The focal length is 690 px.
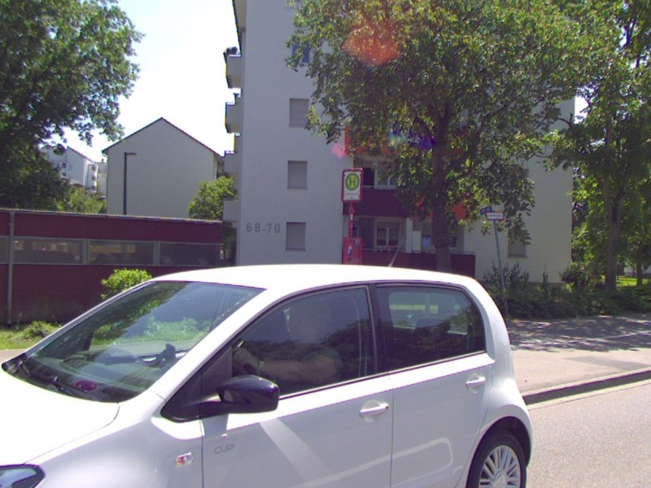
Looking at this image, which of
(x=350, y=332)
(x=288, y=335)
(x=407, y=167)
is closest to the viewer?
(x=350, y=332)

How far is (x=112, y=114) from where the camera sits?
5095 centimetres

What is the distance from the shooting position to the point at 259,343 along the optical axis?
446 cm

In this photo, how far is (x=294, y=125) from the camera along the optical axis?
30.8 m

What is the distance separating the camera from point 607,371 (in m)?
9.55

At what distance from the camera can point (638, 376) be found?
9.73m

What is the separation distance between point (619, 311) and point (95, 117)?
128ft

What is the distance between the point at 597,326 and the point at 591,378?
7773 millimetres

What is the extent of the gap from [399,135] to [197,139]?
52251 millimetres

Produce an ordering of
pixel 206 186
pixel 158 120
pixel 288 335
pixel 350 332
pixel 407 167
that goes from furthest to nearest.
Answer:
pixel 158 120, pixel 206 186, pixel 407 167, pixel 288 335, pixel 350 332

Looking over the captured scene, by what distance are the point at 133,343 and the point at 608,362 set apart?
8445 mm

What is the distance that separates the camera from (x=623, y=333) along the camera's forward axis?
15071 millimetres

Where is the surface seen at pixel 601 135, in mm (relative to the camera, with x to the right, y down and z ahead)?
(8883, -3352, 22888)

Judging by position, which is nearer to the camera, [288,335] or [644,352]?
[288,335]

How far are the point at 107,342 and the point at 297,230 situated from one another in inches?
1064

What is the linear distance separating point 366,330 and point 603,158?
68.5 ft

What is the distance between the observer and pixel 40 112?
41.4 meters

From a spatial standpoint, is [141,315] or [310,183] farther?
[310,183]

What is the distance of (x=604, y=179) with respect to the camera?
75.5ft

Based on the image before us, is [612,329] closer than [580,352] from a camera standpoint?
No

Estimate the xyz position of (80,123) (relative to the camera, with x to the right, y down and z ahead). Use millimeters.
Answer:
(-17665, -8314, 49471)

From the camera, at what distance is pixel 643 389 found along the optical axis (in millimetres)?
8902

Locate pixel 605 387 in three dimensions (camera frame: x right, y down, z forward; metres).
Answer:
(3.59, 1.78, 9.02)
